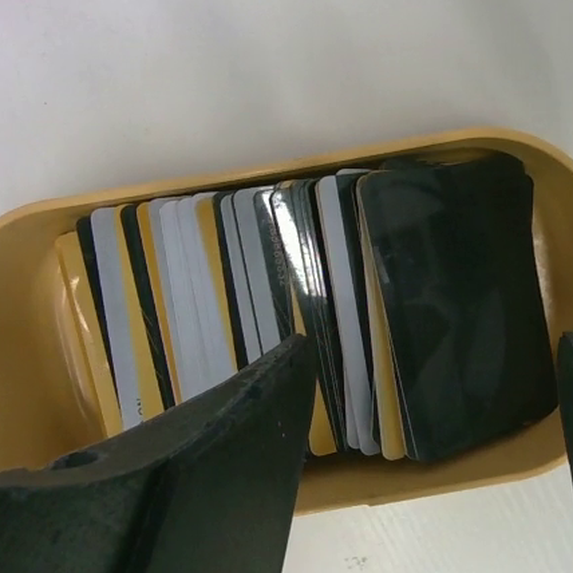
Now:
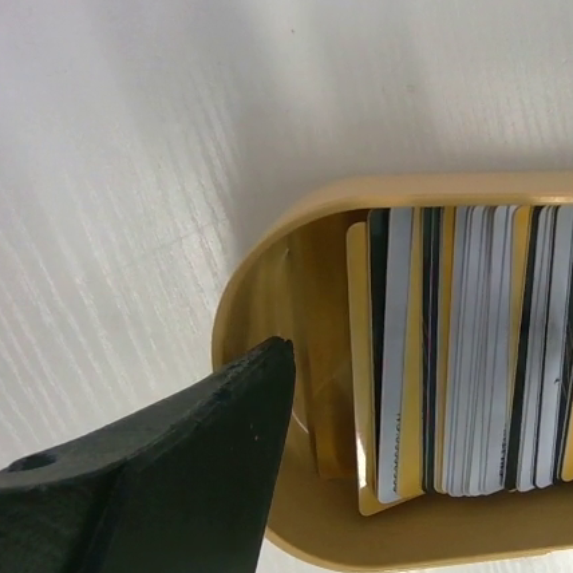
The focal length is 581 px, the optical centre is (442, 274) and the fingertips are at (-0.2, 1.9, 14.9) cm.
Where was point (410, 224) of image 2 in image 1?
[112, 226]
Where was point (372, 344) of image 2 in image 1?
[102, 338]
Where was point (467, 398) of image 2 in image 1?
[198, 379]
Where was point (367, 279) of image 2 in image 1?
[85, 279]
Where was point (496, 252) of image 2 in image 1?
[190, 242]
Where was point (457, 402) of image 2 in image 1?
[189, 384]
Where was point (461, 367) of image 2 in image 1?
[186, 351]
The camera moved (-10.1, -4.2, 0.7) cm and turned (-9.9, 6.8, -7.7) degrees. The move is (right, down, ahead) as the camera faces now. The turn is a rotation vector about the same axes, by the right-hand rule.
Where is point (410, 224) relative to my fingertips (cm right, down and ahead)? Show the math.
In image 1: (112, 226)
Lens distortion: small
Without the rotation = (112, 226) rotated by (9.9, -6.8, 7.7) degrees = (16, 59)
Disparity in x = 16 - 410 = -394 px
Pixels from centre = 16 - 442 = -426 px
Depth = (focal length · move right - pixels from centre · move ahead) / disparity = (581 · (-10.1) - (-426) · 0.7) / (-394) = (-5868.1 - (-298.2)) / (-394) = -5569.9 / (-394) = 14.1 cm
Right of the camera = (x - centre x) · depth / focal length = (410 - 442) · 14.1 / 581 = -0.8 cm
Down from the camera = (y - centre y) · depth / focal length = (224 - 274) · 14.1 / 581 = -1.2 cm
From the fingertips = (right, down, depth) - fingertips = (-0.8, -1.2, 14.1) - (-0.2, 1.9, 14.9) = (-0.6, -3.1, -0.8) cm
Between the fingers? no
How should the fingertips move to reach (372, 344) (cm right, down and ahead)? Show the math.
In image 1: (102, 338)
Lens distortion: small
Without the rotation = (102, 338) rotated by (9.9, -6.8, 7.7) degrees = (2, 184)
Disparity in x = 2 - 372 = -370 px
Pixels from centre = 2 - 442 = -440 px
Depth = (focal length · move right - pixels from centre · move ahead) / disparity = (581 · (-10.1) - (-440) · 0.7) / (-370) = (-5868.1 - (-308)) / (-370) = -5560.1 / (-370) = 15.0 cm
Right of the camera = (x - centre x) · depth / focal length = (372 - 442) · 15.0 / 581 = -1.8 cm
Down from the camera = (y - centre y) · depth / focal length = (344 - 274) · 15.0 / 581 = 1.8 cm
From the fingertips = (right, down, depth) - fingertips = (-1.8, 1.8, 15.0) - (-0.2, 1.9, 14.9) = (-1.6, -0.1, 0.1) cm
Between the fingers? yes
